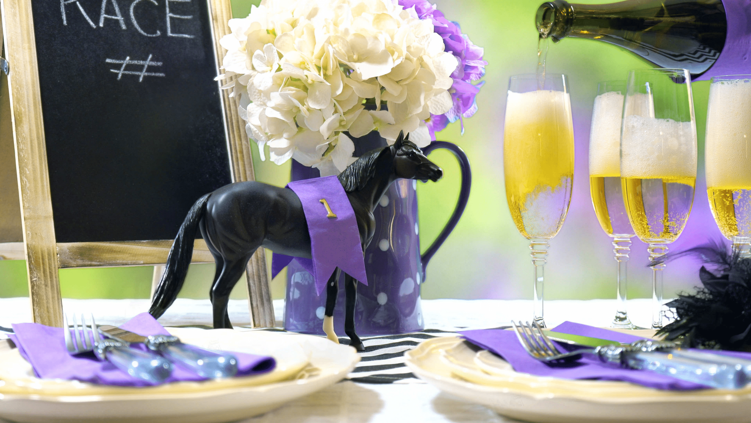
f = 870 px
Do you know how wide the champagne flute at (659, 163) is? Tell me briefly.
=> From the image, the width of the champagne flute at (659, 163) is estimated at 7.0 centimeters.
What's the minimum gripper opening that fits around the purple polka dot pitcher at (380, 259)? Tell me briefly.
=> To fit around the purple polka dot pitcher at (380, 259), the fingers should spread 17.1 centimeters.
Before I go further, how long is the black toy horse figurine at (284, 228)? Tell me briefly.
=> The estimate for the length of the black toy horse figurine at (284, 228) is 27.4 centimeters.
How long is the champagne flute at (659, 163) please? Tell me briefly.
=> A ruler laid along the champagne flute at (659, 163) would read about 24.3 centimeters.
